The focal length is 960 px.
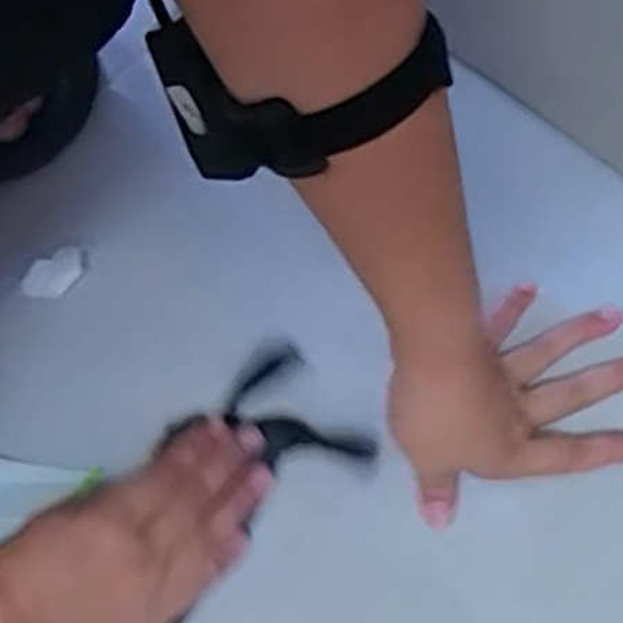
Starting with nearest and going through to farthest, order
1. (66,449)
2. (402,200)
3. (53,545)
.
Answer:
(402,200)
(53,545)
(66,449)

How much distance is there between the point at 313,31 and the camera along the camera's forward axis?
0.321m

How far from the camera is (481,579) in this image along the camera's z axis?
60.7 cm

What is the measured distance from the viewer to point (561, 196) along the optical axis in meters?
0.548

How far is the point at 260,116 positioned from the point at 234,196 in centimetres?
19.9

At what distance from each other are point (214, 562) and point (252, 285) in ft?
0.525

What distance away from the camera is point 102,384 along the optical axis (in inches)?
21.80

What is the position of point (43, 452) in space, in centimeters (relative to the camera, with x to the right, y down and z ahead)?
(-14.4, 7.6, 53.5)

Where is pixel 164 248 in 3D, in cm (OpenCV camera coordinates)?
(-8.4, -3.7, 56.2)

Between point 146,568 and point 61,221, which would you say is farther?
point 61,221

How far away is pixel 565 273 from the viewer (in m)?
0.547

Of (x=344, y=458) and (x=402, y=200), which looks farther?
(x=344, y=458)

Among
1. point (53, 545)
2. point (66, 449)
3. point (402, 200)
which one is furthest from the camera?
point (66, 449)

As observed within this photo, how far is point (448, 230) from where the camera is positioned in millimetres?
381

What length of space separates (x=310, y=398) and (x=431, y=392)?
12.2cm

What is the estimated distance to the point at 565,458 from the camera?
0.467 m

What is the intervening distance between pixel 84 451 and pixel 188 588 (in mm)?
110

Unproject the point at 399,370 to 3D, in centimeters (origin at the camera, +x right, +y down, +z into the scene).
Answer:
(3.9, 2.6, 42.6)

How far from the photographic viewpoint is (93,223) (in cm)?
56.8

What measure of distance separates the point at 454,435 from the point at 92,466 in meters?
0.209

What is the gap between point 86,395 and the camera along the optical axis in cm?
55.1

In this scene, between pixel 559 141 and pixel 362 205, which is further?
pixel 559 141

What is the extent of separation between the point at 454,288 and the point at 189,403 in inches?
8.34
